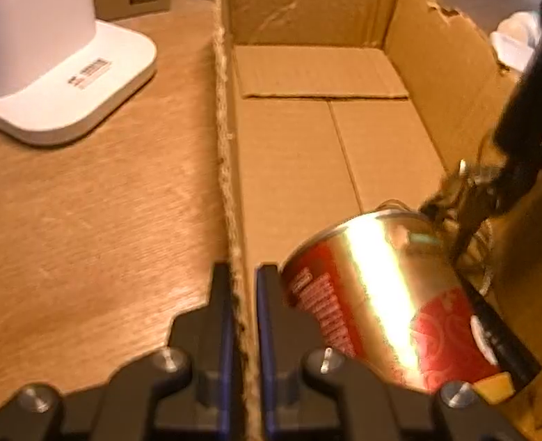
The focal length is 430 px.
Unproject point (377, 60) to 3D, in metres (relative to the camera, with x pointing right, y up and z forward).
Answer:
(0.073, 0.105, 0.265)

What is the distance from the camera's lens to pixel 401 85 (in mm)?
251

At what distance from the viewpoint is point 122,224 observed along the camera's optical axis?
0.174m

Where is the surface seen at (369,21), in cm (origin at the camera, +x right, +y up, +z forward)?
(6.8, 13.0, 25.6)

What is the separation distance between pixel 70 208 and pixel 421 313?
147 millimetres

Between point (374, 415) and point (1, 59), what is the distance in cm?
22.0

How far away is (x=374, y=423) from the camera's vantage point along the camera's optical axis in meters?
0.067

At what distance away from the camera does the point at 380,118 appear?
23.3 cm

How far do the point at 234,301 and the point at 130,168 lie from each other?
11.2 cm

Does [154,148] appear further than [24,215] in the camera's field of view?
Yes

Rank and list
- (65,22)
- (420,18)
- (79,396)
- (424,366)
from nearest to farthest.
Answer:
1. (79,396)
2. (424,366)
3. (65,22)
4. (420,18)

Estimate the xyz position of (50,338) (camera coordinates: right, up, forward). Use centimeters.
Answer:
(-8.0, -4.6, 13.9)

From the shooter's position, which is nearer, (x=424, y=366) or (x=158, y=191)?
(x=424, y=366)

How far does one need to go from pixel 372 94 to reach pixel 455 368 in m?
0.186

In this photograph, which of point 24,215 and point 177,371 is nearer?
point 177,371

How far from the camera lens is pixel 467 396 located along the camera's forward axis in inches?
2.80

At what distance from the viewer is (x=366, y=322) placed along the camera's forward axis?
4.13 inches

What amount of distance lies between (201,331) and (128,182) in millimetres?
114

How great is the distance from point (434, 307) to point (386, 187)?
10.9cm

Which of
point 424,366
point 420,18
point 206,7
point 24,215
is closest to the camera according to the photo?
point 424,366

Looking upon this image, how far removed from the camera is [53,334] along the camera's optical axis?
0.140 m

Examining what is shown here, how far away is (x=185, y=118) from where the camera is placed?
0.218 metres

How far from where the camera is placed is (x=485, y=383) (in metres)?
0.093
